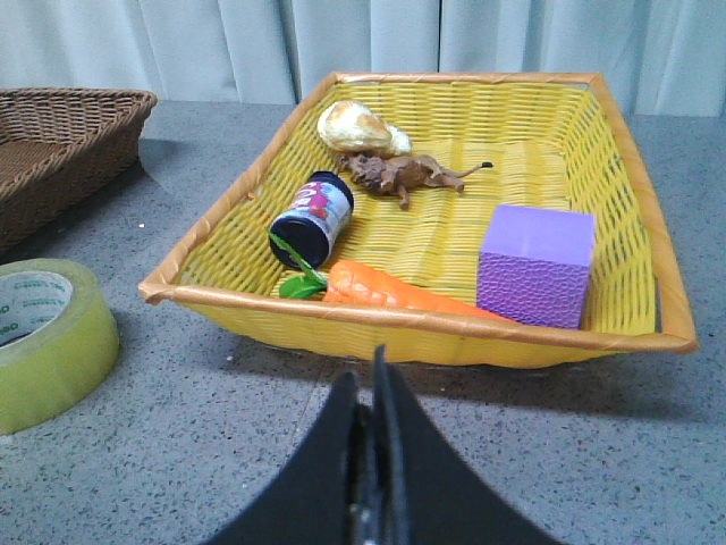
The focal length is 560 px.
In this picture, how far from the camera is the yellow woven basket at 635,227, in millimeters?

It's roughly 355 millimeters from the lens.

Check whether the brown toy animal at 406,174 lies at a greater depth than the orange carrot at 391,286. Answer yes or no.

Yes

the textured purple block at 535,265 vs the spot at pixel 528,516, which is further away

The textured purple block at 535,265, by depth.

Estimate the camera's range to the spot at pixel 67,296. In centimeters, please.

Roughly 36 centimeters.

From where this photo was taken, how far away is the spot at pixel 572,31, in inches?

Roughly 26 inches.

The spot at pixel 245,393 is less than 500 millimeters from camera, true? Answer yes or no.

Yes

